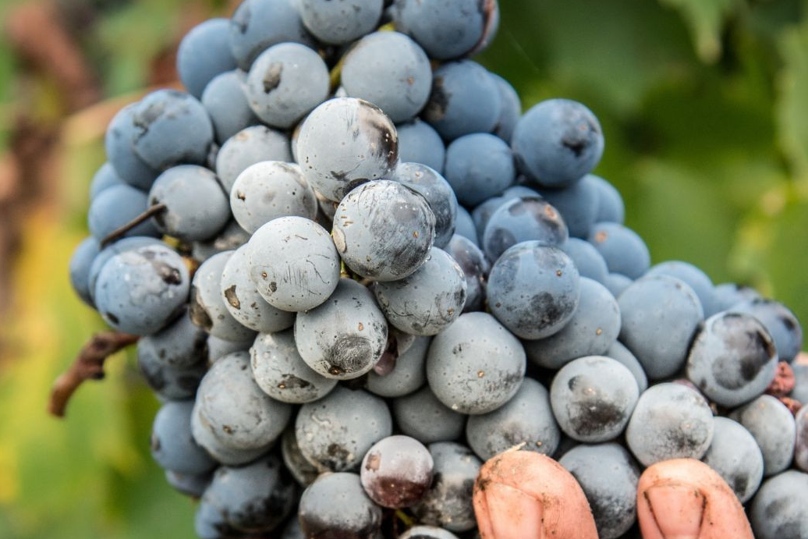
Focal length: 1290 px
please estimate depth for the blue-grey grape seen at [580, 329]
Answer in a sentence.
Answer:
It's roughly 18.9 centimeters from the lens.
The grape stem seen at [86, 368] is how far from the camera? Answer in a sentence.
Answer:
That's 21.1 centimeters.
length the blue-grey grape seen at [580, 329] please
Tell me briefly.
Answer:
Around 1.5 centimeters long.
